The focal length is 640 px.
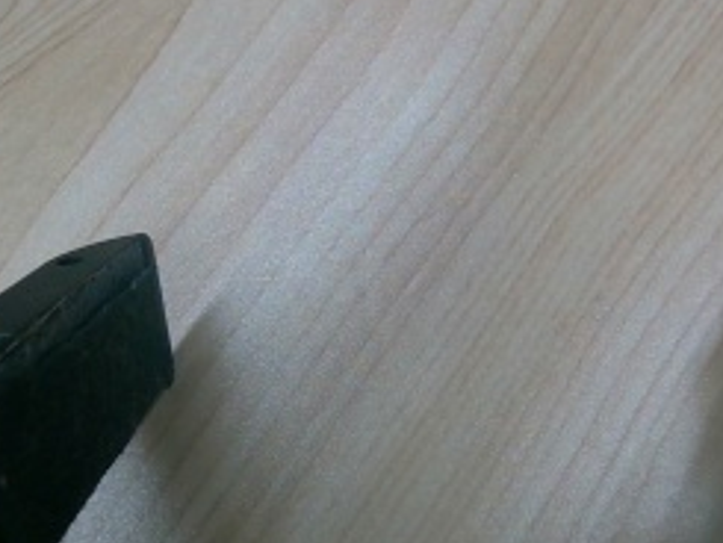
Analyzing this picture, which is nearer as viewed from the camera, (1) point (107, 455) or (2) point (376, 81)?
(1) point (107, 455)

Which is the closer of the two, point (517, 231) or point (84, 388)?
point (84, 388)

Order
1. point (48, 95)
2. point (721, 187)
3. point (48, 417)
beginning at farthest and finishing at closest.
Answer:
point (48, 95), point (721, 187), point (48, 417)

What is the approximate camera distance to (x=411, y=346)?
0.317ft

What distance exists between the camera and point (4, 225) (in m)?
0.112

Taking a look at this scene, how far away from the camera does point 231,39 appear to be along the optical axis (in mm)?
123

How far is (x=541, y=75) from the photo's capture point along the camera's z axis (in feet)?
0.370

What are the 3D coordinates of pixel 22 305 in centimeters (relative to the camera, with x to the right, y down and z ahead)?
(-3.4, 0.3, 7.0)

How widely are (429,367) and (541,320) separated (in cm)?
1.9

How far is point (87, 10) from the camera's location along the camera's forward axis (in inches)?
5.08

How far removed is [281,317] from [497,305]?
33mm

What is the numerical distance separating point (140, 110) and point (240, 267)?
37mm

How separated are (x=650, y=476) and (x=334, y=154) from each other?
0.071 metres

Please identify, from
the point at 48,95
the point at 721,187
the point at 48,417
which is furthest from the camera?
the point at 48,95

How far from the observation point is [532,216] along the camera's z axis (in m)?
0.102

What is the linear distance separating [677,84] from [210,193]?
3.31 inches

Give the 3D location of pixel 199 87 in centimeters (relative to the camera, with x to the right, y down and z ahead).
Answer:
(-2.9, -3.3, 11.9)

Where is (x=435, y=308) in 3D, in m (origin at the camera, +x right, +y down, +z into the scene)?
(0.012, 0.006, 0.098)

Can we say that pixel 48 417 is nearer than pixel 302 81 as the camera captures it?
Yes

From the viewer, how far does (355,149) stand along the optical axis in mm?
111

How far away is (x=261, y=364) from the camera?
0.322 ft

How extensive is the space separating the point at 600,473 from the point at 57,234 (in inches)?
3.64

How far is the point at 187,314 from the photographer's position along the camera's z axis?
4.04 inches
